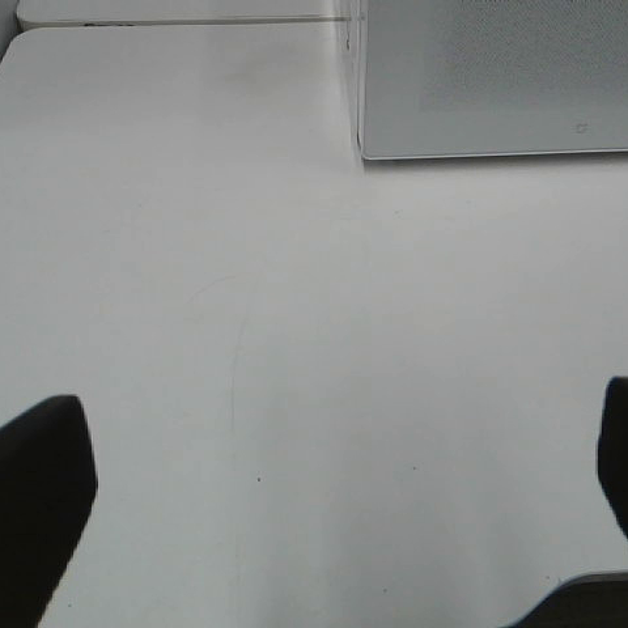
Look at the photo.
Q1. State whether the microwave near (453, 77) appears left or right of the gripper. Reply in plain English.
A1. For alignment with the microwave near (453, 77), the direction of travel is right.

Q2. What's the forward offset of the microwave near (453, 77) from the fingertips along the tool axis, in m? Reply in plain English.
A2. The remaining forward travel before the fingers are even with the microwave near (453, 77) is 0.40 m.

